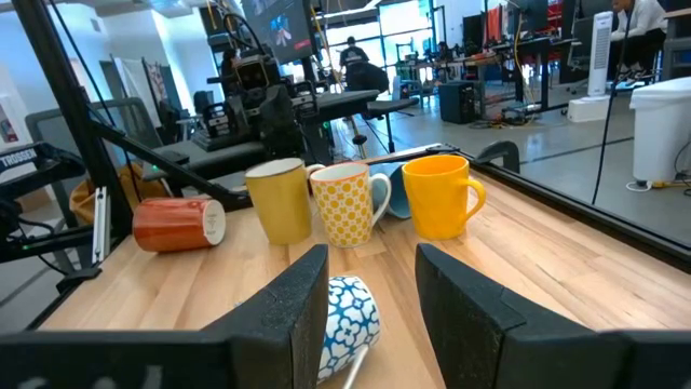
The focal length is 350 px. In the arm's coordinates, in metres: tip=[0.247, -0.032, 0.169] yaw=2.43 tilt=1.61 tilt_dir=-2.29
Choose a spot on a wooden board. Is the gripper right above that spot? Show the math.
Wooden board: pixel (559, 263)
Where the gripper would land: below the image
Gap right in the image ≈ 0.206 m
Gap up in the image ≈ 0.245 m
Image right, in the arm's axes = (cos(yaw), sin(yaw)) = (cos(2.43), sin(2.43)) = (-0.757, 0.653)
Image up, in the arm's axes = (-sin(yaw), cos(yaw)) = (-0.653, -0.757)
Move = gap right × image right + gap up × image up = 0.206 × (-0.757, 0.653) + 0.245 × (-0.653, -0.757) = (-0.316, -0.051) m
Goal = tip + move = (0.247, -0.032) + (-0.316, -0.051) = (-0.069, -0.083) m
Distance to move = √((-0.316)² + (-0.051)²) = 0.320 m
Lined up (within 0.02 m)? 0.320 ≥ 0.02, so no
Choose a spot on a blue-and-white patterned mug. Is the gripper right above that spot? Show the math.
Blue-and-white patterned mug: pixel (351, 334)
Where the gripper would land: below the image
Gap right in the image ≈ -0.026 m
Gap up in the image ≈ 0.128 m
Image right, in the arm's axes = (cos(yaw), sin(yaw)) = (cos(2.43), sin(2.43)) = (-0.757, 0.653)
Image up, in the arm's axes = (-sin(yaw), cos(yaw)) = (-0.653, -0.757)
Move = gap right × image right + gap up × image up = -0.026 × (-0.757, 0.653) + 0.128 × (-0.653, -0.757) = (-0.064, -0.114) m
Goal = tip + move = (0.247, -0.032) + (-0.064, -0.114) = (0.183, -0.146) m
Distance to move = √((-0.064)² + (-0.114)²) = 0.131 m
Lined up (within 0.02 m)? 0.131 ≥ 0.02, so no
